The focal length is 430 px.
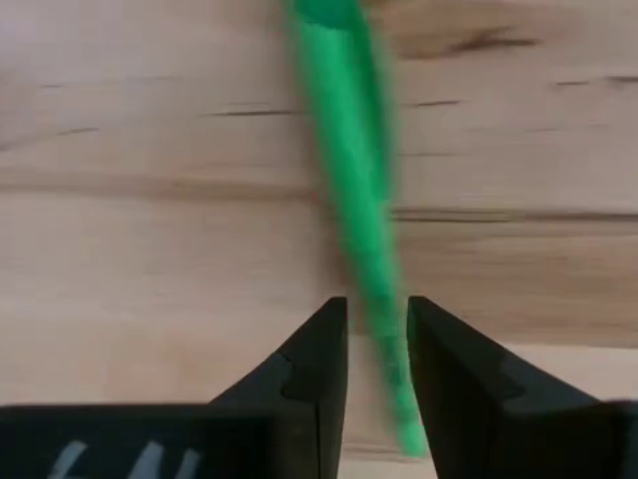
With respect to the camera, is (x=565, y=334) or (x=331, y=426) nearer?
(x=331, y=426)

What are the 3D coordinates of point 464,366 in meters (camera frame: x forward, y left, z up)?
(0.068, -0.024, -0.021)

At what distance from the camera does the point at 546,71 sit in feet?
0.319

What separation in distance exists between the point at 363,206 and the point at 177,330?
0.068 metres

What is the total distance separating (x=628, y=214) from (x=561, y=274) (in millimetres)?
23

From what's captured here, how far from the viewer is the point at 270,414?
3.5 centimetres

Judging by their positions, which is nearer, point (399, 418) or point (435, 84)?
point (435, 84)

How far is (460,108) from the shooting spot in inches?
3.99

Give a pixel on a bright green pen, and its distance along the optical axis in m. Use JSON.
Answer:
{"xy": [347, 120], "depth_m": 0.095}

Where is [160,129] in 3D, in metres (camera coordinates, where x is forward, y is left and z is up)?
(0.106, 0.038, 0.027)

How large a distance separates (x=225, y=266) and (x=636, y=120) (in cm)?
11.1

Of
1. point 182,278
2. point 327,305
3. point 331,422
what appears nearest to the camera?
point 331,422

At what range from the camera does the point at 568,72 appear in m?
0.097

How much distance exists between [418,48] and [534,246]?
2.42 inches

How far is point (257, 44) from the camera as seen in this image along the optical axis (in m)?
0.097

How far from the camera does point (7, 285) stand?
12.5 centimetres

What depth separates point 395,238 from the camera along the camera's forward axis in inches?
4.55

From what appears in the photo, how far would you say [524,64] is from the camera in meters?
0.097
